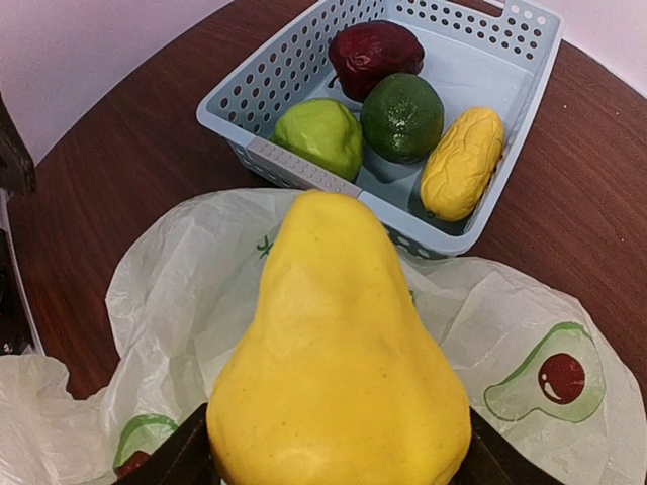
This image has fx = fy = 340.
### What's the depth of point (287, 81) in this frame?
285 mm

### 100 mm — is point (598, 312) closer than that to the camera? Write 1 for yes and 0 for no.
0

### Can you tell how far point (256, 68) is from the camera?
246 mm

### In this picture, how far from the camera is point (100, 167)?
335 mm

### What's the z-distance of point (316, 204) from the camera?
73 mm

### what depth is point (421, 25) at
340 mm

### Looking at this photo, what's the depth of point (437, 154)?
232 mm

